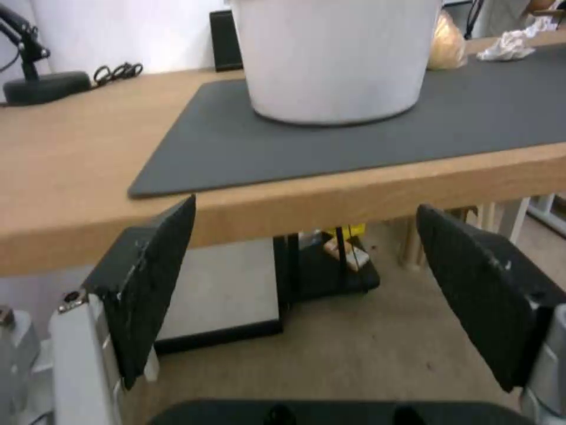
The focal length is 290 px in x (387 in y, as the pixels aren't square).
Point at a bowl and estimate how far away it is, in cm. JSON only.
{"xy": [335, 59], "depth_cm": 23.9}
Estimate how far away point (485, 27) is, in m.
1.778
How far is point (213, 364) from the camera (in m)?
1.044
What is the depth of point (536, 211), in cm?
157.1
